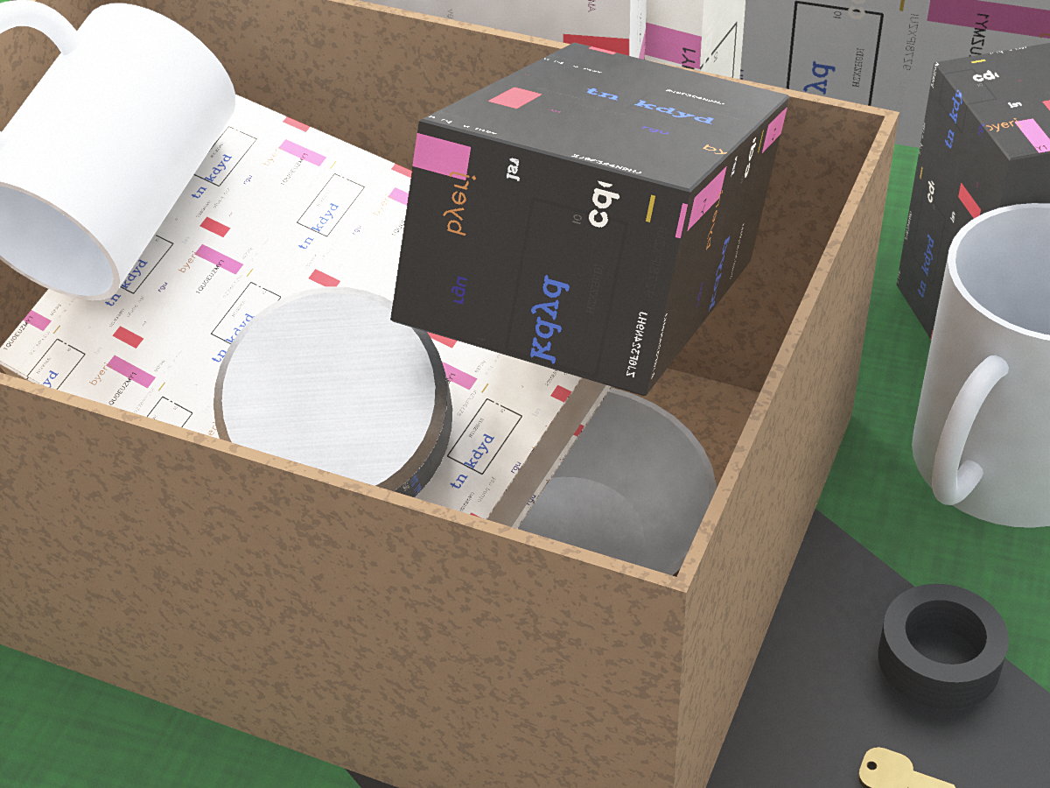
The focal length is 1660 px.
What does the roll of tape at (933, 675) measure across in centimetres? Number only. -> 4.8
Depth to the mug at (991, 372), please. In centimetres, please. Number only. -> 65.9
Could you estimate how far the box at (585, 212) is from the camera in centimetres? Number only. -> 52.2
